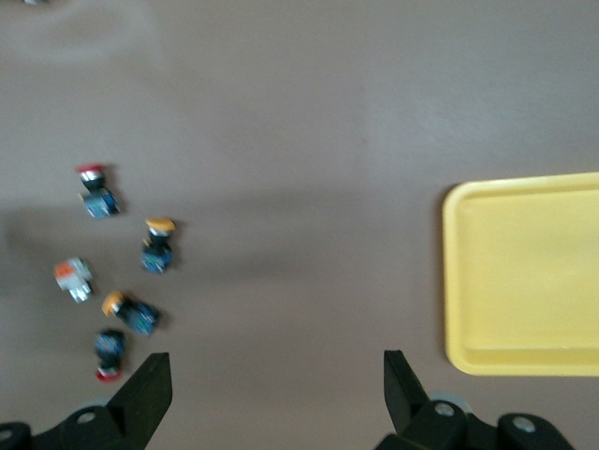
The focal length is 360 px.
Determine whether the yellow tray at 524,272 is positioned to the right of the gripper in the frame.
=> yes
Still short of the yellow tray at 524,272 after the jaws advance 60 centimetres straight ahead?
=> no
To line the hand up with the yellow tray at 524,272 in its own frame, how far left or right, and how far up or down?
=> right: 31.5 centimetres / down: 3.9 centimetres
